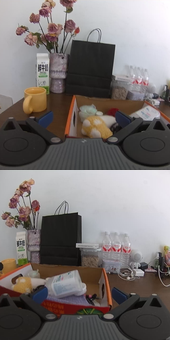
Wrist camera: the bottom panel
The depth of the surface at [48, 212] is 26.0 in.
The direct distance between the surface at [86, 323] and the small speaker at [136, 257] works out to 23.7 in.
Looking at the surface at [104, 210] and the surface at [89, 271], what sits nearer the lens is the surface at [89, 271].
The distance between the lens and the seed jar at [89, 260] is 21.6 in.
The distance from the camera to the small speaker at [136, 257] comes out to 21.9 in.
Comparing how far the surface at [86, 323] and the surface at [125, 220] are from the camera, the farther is the surface at [125, 220].
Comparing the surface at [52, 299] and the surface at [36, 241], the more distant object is the surface at [36, 241].
